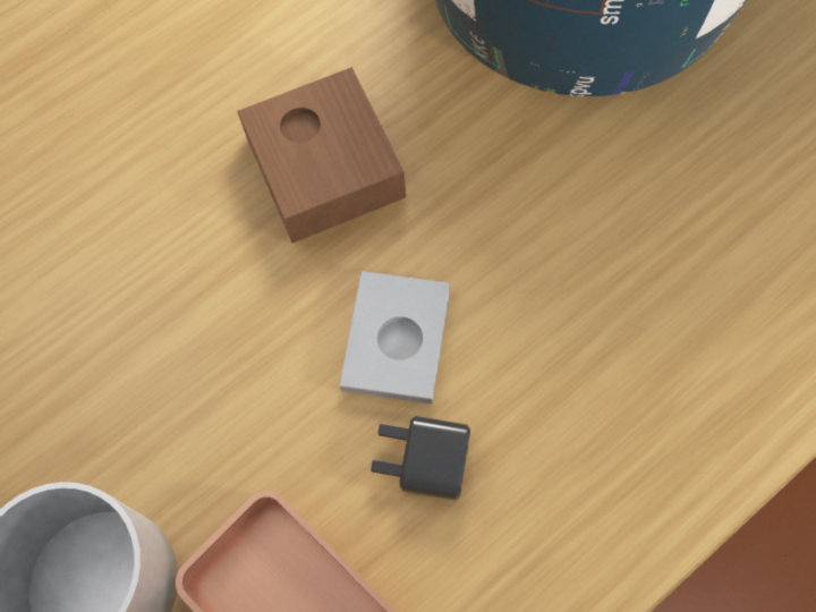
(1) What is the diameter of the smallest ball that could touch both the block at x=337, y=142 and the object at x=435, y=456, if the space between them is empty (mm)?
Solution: 139
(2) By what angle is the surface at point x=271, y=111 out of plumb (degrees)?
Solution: 90
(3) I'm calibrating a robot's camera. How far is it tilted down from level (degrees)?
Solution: 68
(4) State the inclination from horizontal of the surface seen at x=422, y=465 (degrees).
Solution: 0
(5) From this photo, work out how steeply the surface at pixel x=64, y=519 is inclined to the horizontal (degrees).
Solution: 89
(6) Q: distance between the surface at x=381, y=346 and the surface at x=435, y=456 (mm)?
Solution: 83
